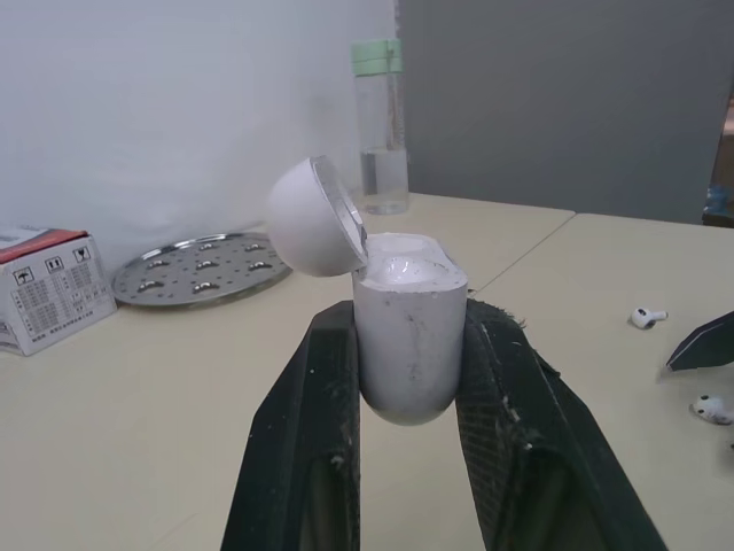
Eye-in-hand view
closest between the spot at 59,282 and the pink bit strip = pink bit strip not found
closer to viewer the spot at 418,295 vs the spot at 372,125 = spot at 418,295
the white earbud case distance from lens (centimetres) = 8
